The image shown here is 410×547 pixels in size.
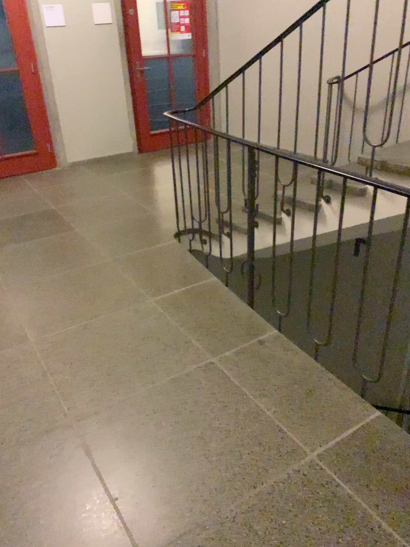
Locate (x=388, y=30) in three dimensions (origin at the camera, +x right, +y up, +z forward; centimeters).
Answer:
(160, 206, 396)

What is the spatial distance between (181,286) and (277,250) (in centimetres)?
68

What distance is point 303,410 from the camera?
188cm

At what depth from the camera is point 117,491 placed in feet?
5.17

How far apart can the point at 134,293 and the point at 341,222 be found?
50.6 inches

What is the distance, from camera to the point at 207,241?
3.38 m

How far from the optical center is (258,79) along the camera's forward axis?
275 cm

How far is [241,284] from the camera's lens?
2807mm

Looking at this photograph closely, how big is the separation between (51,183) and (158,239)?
6.77ft

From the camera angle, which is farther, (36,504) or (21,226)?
(21,226)

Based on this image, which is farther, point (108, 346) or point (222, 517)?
point (108, 346)

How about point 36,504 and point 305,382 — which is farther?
point 305,382

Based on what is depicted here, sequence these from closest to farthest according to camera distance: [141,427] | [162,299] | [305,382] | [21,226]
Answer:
[141,427]
[305,382]
[162,299]
[21,226]

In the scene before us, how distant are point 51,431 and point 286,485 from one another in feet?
3.07

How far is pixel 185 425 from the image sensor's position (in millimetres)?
1834

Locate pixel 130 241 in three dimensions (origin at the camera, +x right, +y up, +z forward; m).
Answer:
(-0.56, 0.20, 3.48)

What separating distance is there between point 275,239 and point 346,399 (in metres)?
1.05

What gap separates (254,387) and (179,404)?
0.34 meters

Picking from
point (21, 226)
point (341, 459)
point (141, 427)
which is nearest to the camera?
point (341, 459)

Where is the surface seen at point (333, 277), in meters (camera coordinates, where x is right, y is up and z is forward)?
(0.58, -0.05, 2.06)

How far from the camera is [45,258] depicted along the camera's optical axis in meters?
3.29

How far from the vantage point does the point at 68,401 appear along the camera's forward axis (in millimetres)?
1974

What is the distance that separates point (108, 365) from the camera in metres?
2.19
